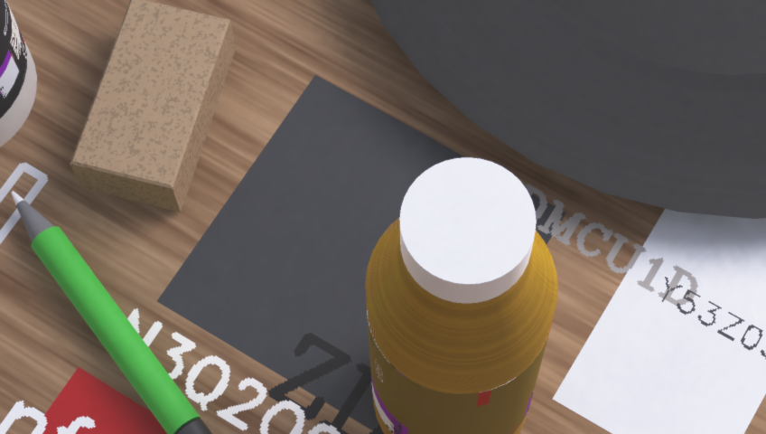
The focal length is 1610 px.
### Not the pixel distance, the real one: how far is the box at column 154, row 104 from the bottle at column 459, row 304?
6.7 inches

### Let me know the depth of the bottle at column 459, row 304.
14.4 inches

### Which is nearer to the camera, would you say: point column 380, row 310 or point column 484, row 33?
Point column 380, row 310

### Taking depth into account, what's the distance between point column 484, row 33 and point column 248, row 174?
3.5 inches

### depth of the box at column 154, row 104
19.7 inches

